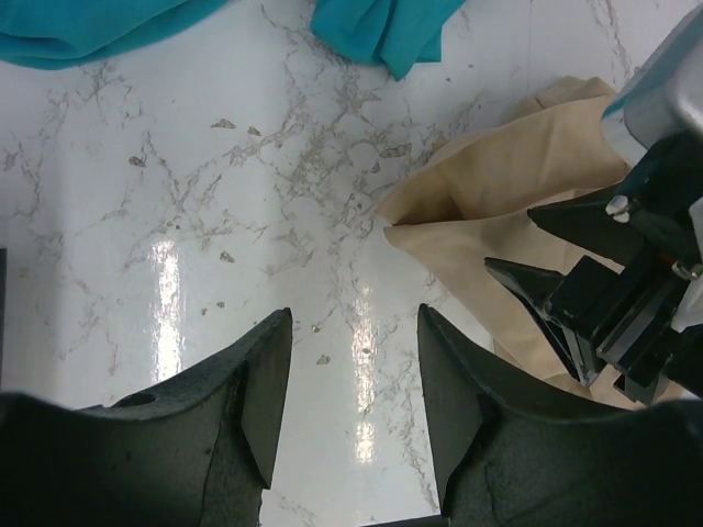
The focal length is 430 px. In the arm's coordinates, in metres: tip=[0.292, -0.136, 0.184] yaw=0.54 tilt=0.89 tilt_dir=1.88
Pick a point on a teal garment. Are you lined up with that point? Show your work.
Teal garment: at (45, 33)
Going straight down, the gripper lands at: (294, 286)
Gap right in the image ≈ -0.142 m
Gap up in the image ≈ 0.147 m
Image right, in the arm's axes = (cos(yaw), sin(yaw)) = (cos(0.54), sin(0.54)) = (0.858, 0.514)
Image up, in the arm's axes = (-sin(yaw), cos(yaw)) = (-0.514, 0.858)
Move = gap right × image right + gap up × image up = -0.142 × (0.858, 0.514) + 0.147 × (-0.514, 0.858) = (-0.197, 0.053) m
New position = tip + move = (0.292, -0.136) + (-0.197, 0.053) = (0.095, -0.083) m
Distance to move = √((-0.197)² + 0.053²) = 0.204 m
Lined up (within 0.02 m)? 0.204 ≥ 0.02, so no
